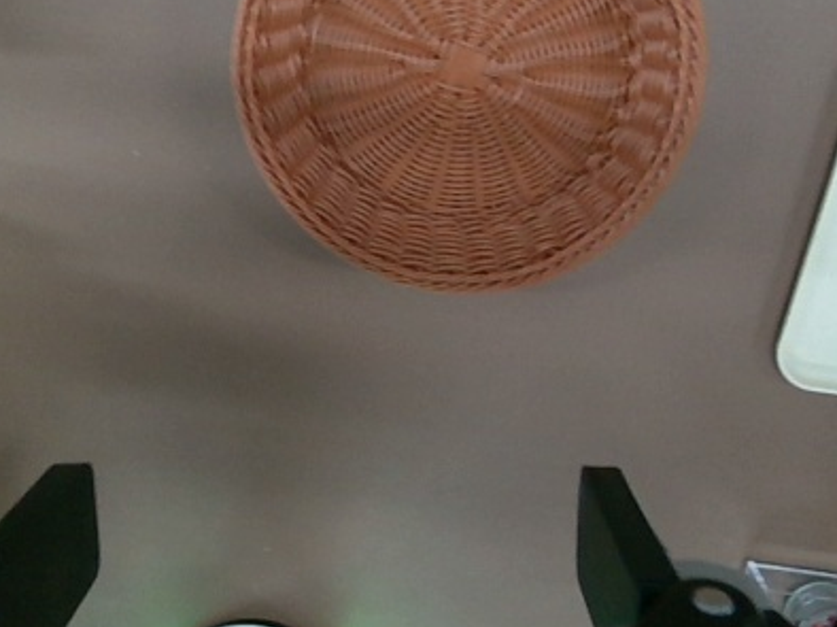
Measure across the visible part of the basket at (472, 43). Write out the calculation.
True size ≈ 28.9 cm
Opposite edges: (236, 88), (702, 25)
Apparent size = √((702 - 236)² + (88 - 25)²) = 470 px
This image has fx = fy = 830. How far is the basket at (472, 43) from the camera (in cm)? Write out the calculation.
Distance from the camera = focal length · true size / apparent size = 830 · 28.9 / 470 = 51.0 cm
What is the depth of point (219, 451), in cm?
67.7
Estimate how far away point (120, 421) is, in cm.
67.4
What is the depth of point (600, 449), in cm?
65.4
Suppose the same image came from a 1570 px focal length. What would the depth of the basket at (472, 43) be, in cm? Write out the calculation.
Distance from the camera = focal length · true size / apparent size = 1570 · 28.9 / 470 = 96.5 cm
